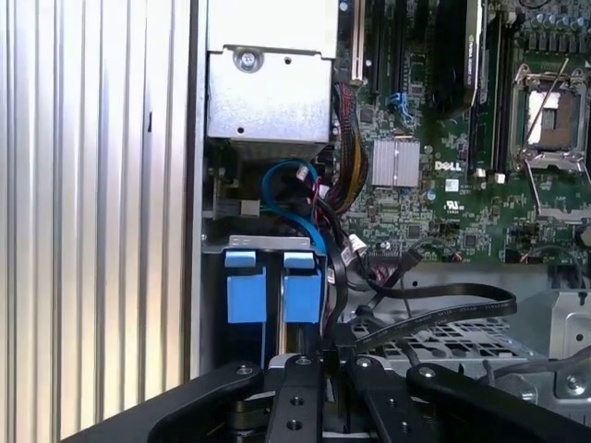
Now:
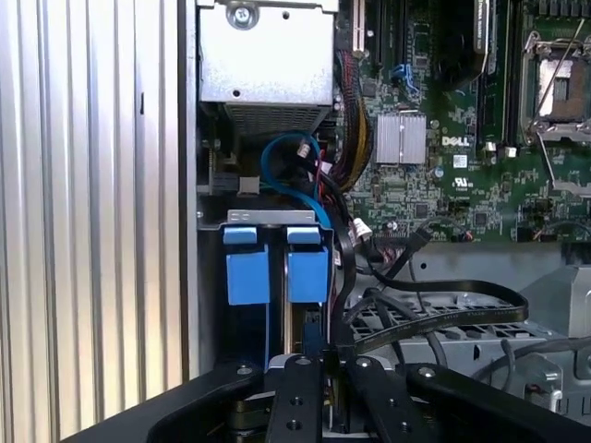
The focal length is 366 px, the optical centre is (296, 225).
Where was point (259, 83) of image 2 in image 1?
[262, 121]
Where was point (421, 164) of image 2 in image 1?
[414, 187]
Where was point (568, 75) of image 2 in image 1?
[556, 106]
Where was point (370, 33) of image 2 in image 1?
[369, 63]
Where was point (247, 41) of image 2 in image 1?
[251, 82]
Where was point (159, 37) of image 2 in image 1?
[168, 60]
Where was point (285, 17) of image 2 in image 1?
[287, 62]
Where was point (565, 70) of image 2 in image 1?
[553, 101]
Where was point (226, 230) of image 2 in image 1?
[228, 254]
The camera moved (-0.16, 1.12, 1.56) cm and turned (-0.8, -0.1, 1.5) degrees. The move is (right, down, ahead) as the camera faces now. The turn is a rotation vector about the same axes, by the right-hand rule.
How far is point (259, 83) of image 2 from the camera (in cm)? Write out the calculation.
Match in image 1: (262, 121)
Lens distortion: small
Without the rotation = (262, 121) rotated by (0.8, 0.1, -1.5) degrees = (260, 116)
Parallax in y = 116 - 83 = 33 px
Pixels from centre = 116 - 225 = -109 px
Depth = (focal length · move down - pixels from centre · move ahead) / parallax = (366 · 1.12 - (-109) · 1.56) / 33 = (409.92 - (-170.04)) / 33 = 579.96 / 33 = 17.6 cm
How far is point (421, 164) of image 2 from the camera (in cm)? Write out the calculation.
Match in image 1: (414, 187)
Lens distortion: small
Without the rotation = (414, 187) rotated by (0.8, 0.1, -1.5) degrees = (414, 179)
Parallax in y = 179 - 164 = 15 px
Pixels from centre = 179 - 225 = -46 px
Depth = (focal length · move down - pixels from centre · move ahead) / parallax = (366 · 1.12 - (-46) · 1.56) / 15 = (409.92 - (-71.76)) / 15 = 481.68 / 15 = 32.1 cm
